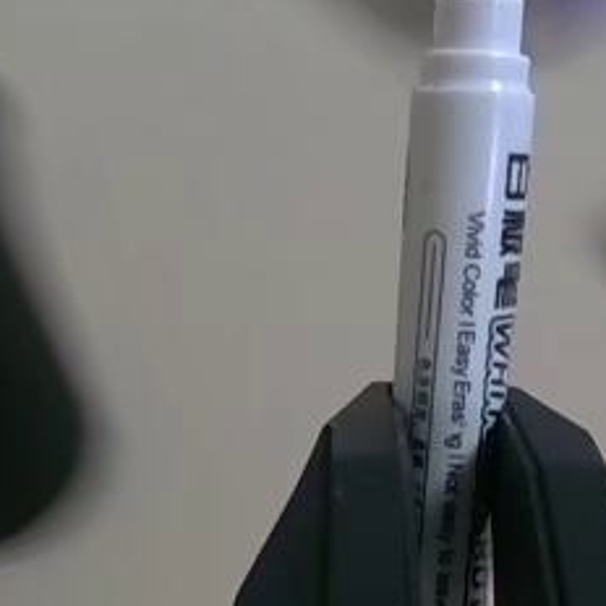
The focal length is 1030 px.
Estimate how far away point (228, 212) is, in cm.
37.9
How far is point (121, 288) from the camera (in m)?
0.37
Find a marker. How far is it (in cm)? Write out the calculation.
Pixel: (474, 105)
Endpoints: (397, 359), (511, 367)
Apparent span = √((511 − 397)² + (367 − 359)²) = 114 px
Actual span ≈ 1.3 cm
Distance from the camera = focal length × actual span / apparent span = 1030 × 1.3 / 114 = 11.7 cm
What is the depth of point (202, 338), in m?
0.35
